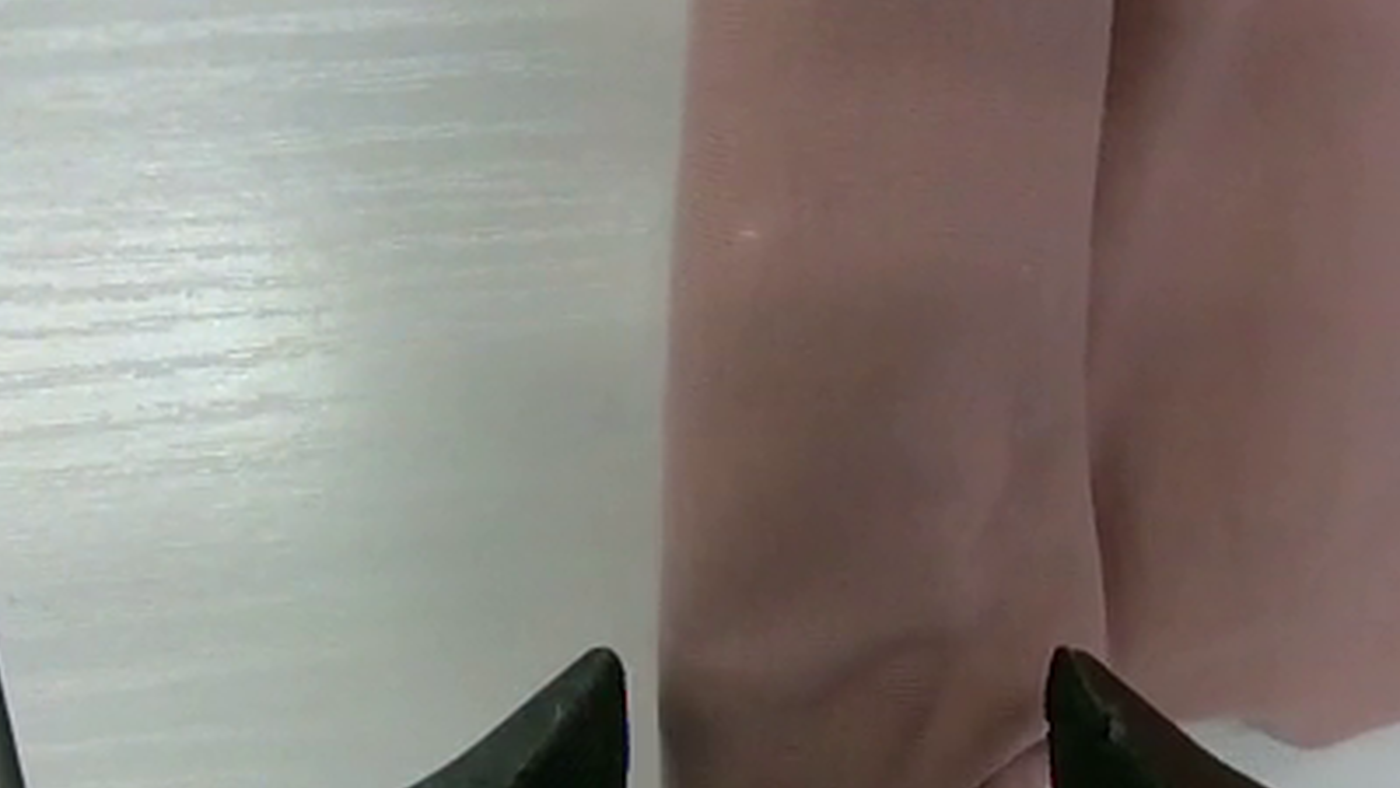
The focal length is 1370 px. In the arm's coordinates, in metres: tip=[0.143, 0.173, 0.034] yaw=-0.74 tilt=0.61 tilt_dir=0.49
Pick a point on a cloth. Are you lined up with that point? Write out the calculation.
Cloth: pixel (1324, 232)
Going straight down, the gripper lands at: (803, 640)
Offset right in the picture ≈ 0.070 m
Offset up in the picture ≈ 0.045 m
Picture right, in the arm's axes = (cos(yaw), sin(yaw)) = (cos(-0.74), sin(-0.74)) = (0.738, -0.674)
Picture up, in the arm's axes = (-sin(yaw), cos(yaw)) = (0.674, 0.738)
Move = offset right × picture right + offset up × picture up = 0.070 × (0.738, -0.674) + 0.045 × (0.674, 0.738) = (0.082, -0.014) m
Goal = tip + move = (0.143, 0.173) + (0.082, -0.014) = (0.225, 0.159) m
Length of the move = √(0.082² + (-0.014)²) = 0.083 m
Lined up (within 0.02 m)? 0.083 ≥ 0.02, so no
